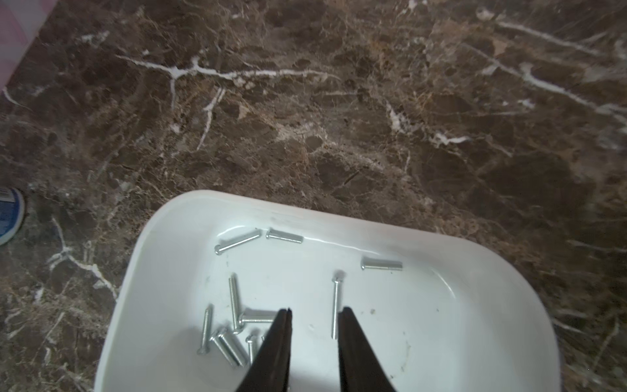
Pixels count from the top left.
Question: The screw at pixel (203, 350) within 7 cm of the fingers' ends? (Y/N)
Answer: N

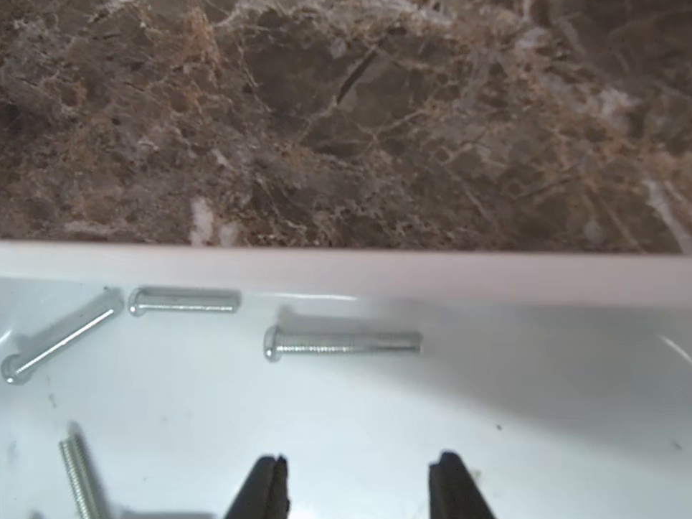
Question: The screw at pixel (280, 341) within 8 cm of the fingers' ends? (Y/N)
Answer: Y

